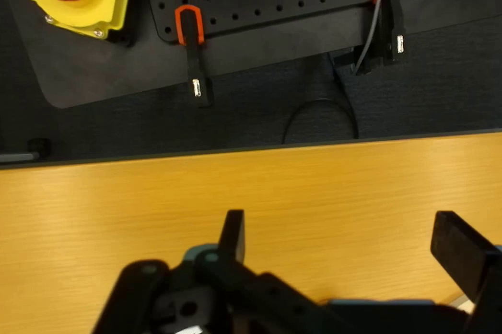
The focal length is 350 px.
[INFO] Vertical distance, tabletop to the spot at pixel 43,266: 0.0 centimetres.
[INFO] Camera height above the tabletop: 36.3 centimetres.
